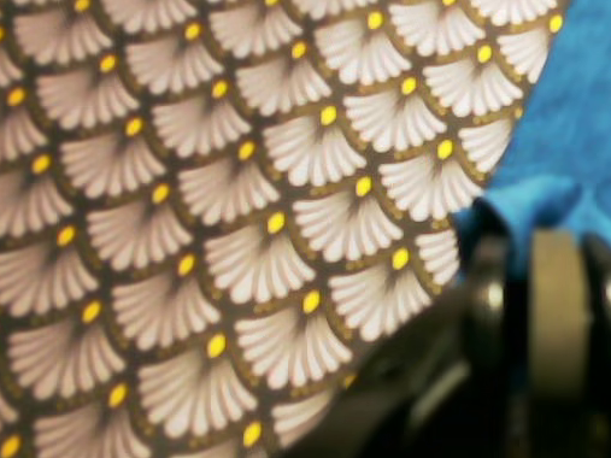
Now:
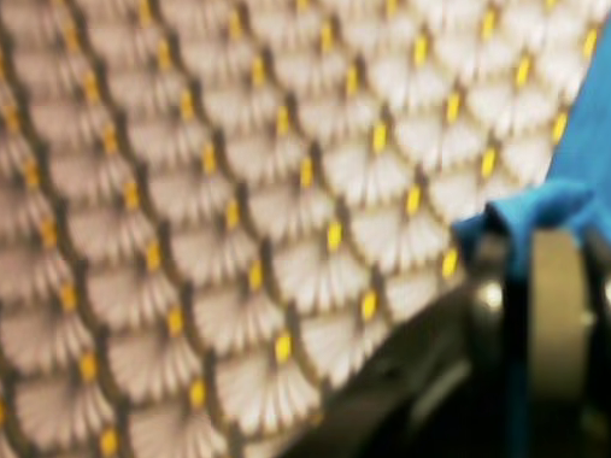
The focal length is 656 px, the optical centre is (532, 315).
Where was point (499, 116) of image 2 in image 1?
[497, 7]
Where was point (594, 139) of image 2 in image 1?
[591, 37]
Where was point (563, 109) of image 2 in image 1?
[560, 5]
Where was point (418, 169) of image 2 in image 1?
[414, 51]
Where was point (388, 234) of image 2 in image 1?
[384, 116]
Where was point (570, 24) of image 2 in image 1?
out of view
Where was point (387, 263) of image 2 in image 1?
[383, 145]
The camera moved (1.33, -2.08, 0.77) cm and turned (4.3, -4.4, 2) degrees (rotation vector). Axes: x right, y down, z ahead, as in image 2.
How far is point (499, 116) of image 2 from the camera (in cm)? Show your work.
Same point in image 1: (497, 7)
Lens distortion: small
With the camera's turn undone = (497, 7) rotated by (-4.3, 4.4, -2) degrees = (538, 66)
Parallax in y = 66 - 116 = -50 px
Pixels from centre = 66 - 315 = -249 px
Depth = (focal length * move down - pixels from centre * move ahead) / parallax = (656 * (-2.08) - (-249) * 0.77) / (-50) = (-1364.48 - (-191.73)) / (-50) = -1172.75 / (-50) = 23.5 cm
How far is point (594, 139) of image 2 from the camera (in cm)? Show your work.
Same point in image 1: (591, 37)
Lens distortion: small
With the camera's turn undone = (591, 37) rotated by (-4.3, 4.4, -2) degrees = (631, 88)
Parallax in y = 88 - 139 = -51 px
Pixels from centre = 88 - 315 = -227 px
Depth = (focal length * move down - pixels from centre * move ahead) / parallax = (656 * (-2.08) - (-227) * 0.77) / (-51) = (-1364.48 - (-174.79)) / (-51) = -1189.69 / (-51) = 23.3 cm
